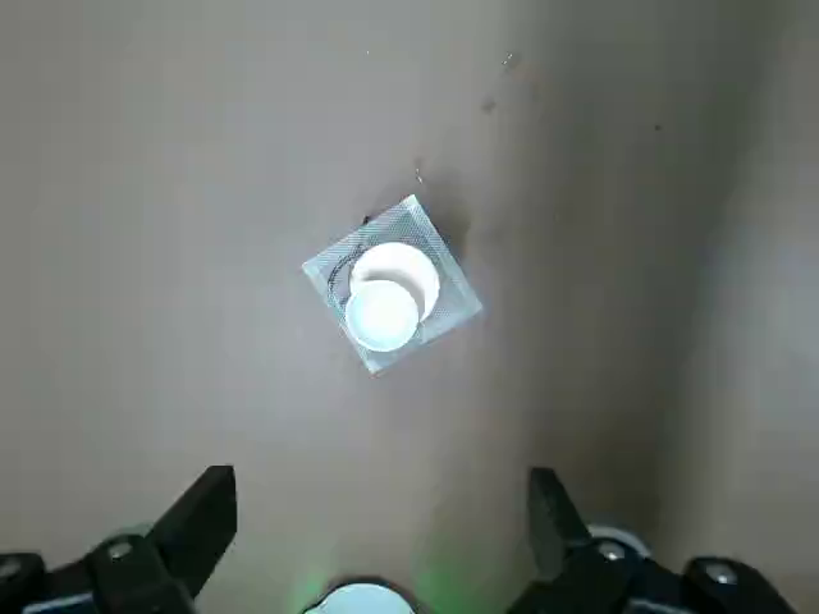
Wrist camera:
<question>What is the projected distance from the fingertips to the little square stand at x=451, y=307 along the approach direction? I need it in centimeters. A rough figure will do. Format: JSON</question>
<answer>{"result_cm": 32}</answer>
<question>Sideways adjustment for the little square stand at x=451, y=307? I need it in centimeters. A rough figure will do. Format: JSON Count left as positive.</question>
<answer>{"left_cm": -4}</answer>
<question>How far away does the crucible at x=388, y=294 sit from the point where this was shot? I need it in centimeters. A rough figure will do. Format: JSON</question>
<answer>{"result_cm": 45}</answer>
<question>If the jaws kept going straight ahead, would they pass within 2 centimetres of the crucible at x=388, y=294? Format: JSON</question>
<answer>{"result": false}</answer>
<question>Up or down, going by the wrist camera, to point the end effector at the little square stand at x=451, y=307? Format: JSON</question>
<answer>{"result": "up"}</answer>
